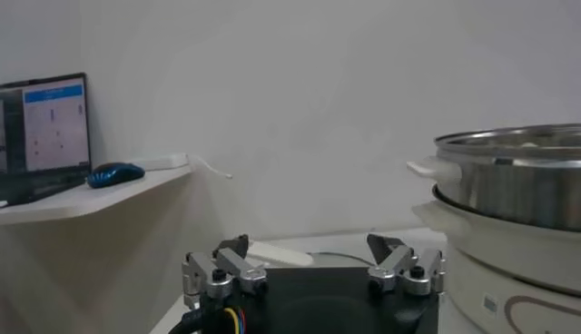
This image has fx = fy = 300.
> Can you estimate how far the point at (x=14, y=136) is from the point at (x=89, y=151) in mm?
approximately 185 millimeters
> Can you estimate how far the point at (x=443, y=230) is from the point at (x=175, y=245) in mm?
approximately 643 millimeters
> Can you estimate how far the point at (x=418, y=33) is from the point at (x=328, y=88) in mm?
approximately 215 millimeters
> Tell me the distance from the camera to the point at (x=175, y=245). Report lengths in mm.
approximately 761 millimeters
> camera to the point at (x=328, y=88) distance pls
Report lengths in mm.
approximately 656 millimeters
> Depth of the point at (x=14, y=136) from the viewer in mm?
approximately 698 millimeters
